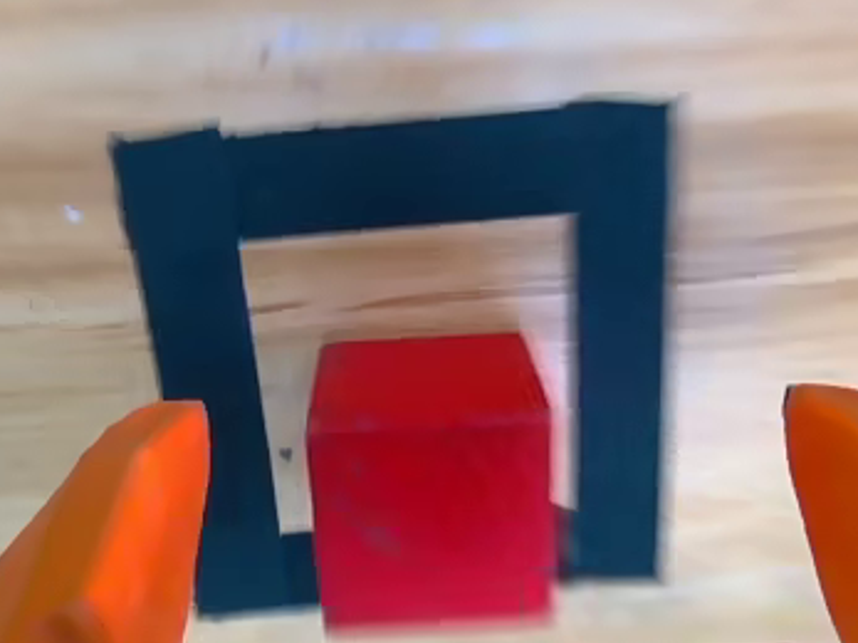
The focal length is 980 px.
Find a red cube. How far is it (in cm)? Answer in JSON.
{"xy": [426, 429], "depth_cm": 15.3}
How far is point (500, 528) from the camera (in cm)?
16.0
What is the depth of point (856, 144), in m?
0.181
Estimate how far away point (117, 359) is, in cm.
19.1
